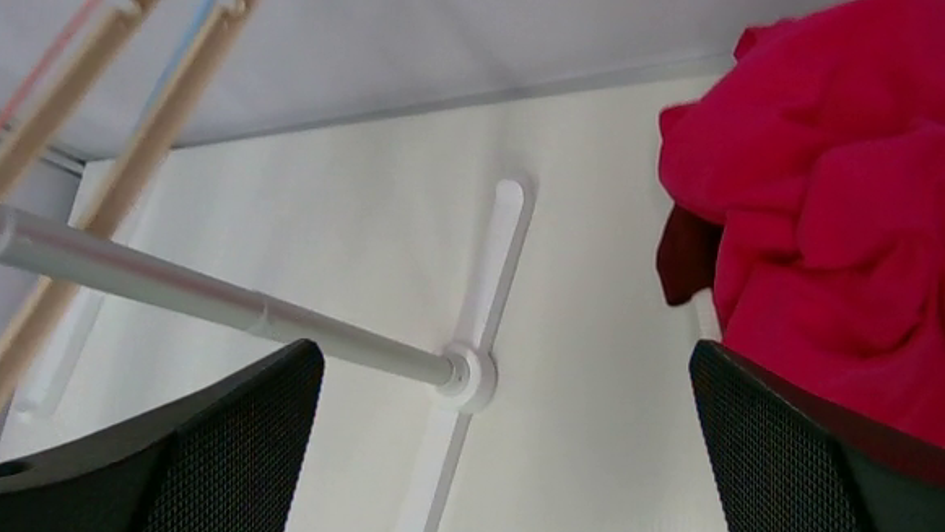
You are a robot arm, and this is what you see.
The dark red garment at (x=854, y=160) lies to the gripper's right.
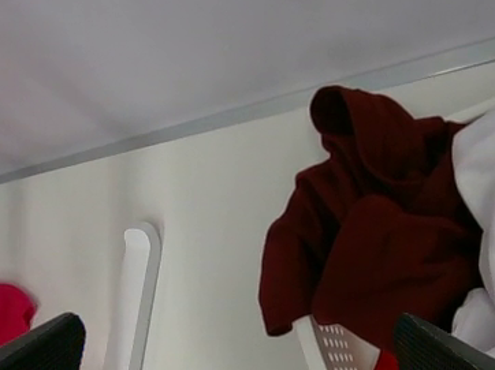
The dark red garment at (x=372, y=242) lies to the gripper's right.
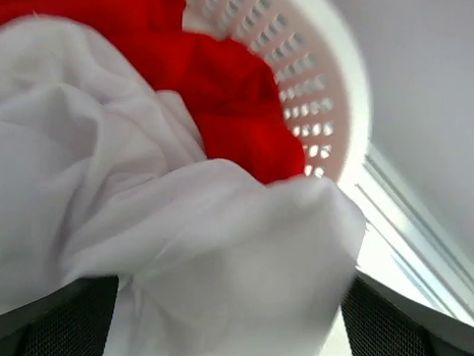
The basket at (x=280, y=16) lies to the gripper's right.
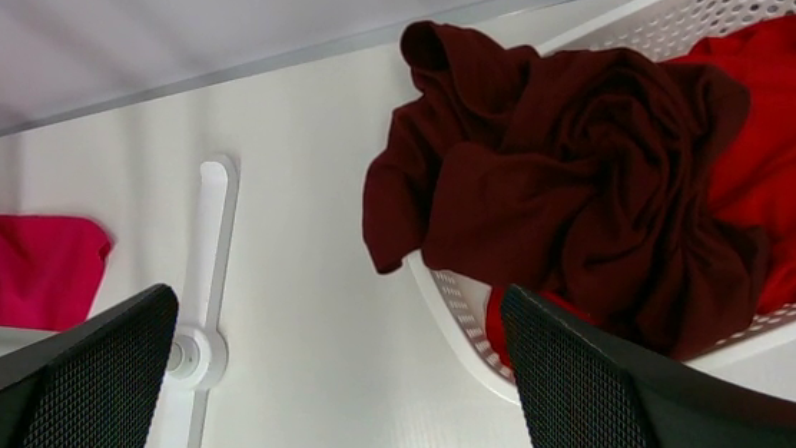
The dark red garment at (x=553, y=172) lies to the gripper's right.
